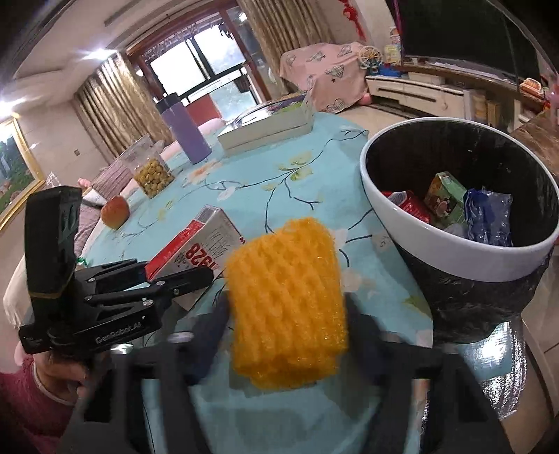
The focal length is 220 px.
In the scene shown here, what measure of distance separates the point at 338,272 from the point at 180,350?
81 millimetres

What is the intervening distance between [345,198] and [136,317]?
16.6 cm

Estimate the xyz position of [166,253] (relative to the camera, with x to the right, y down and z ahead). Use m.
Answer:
(-0.091, 0.011, 0.150)

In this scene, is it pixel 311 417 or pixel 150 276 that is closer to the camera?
pixel 311 417

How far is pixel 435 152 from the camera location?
16.9 cm

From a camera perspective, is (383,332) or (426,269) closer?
(383,332)

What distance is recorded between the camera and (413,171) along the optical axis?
0.583 ft

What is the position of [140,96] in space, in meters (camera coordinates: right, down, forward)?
(-1.484, -1.490, 1.495)

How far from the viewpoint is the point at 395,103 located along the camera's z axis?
1227 mm

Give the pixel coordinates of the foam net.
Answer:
[288,307]

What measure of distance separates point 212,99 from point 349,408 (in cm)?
356.0

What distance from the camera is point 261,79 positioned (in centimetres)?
201.2

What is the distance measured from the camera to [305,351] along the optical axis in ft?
0.259

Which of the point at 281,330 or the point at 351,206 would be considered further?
the point at 351,206

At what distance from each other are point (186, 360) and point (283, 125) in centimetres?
32.4

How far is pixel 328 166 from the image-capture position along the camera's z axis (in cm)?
19.9

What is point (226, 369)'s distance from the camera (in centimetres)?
10.8

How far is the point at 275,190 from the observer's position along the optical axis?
210mm

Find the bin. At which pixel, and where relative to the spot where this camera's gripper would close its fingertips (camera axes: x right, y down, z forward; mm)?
(454, 258), offset (83, -27, -49)
